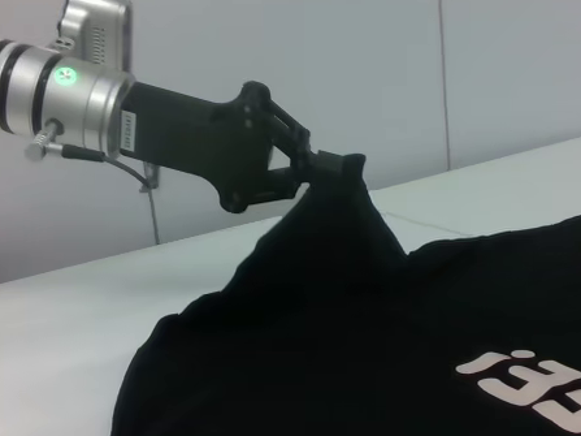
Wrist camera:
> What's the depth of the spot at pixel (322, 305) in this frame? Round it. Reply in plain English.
It's roughly 0.59 metres from the lens.
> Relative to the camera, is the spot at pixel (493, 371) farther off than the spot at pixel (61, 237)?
nope
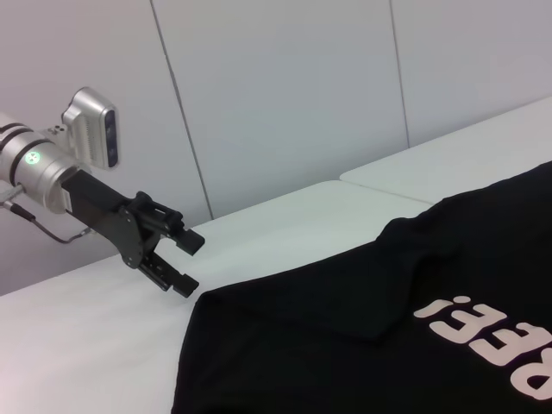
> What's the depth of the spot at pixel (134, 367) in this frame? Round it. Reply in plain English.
It's roughly 0.47 metres from the lens.
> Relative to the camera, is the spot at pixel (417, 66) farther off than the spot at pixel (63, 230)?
yep
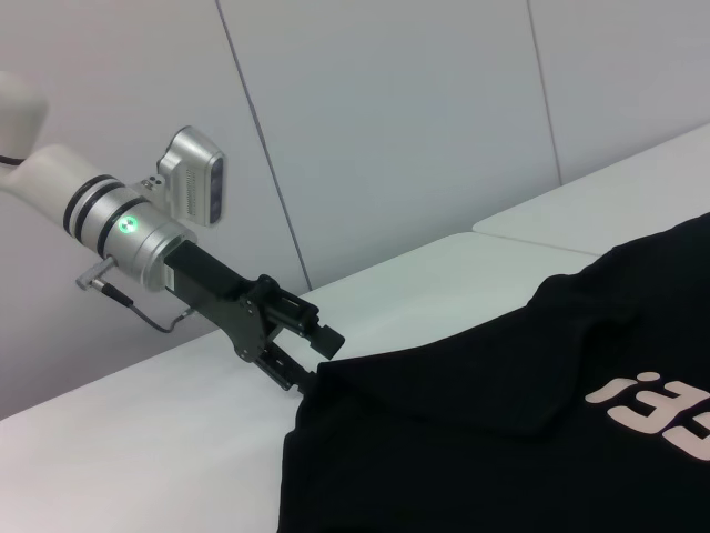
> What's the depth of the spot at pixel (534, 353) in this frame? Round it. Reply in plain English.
It's roughly 0.51 metres from the lens.
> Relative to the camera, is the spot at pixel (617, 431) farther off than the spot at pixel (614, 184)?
nope
